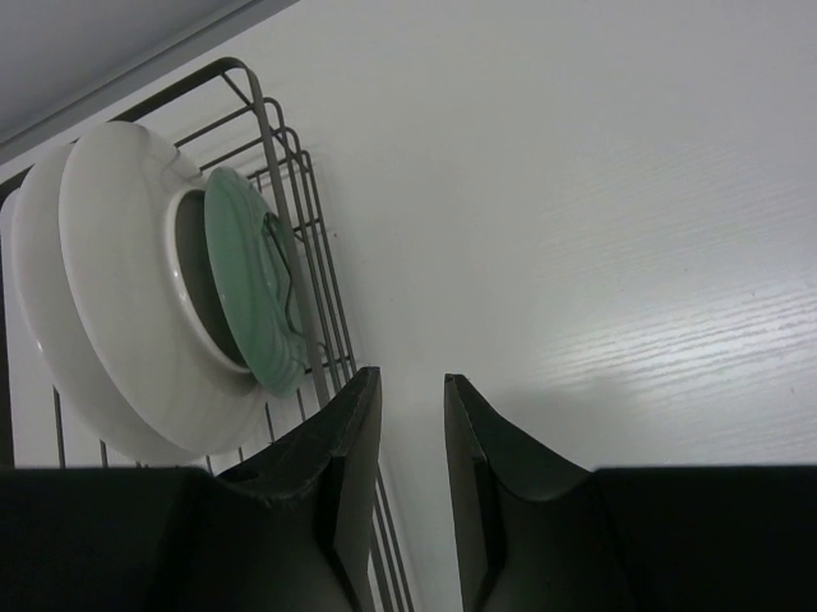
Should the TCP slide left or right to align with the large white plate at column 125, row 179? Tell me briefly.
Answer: Hmm, left.
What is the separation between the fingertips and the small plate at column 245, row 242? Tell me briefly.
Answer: Close to 17.6 cm.
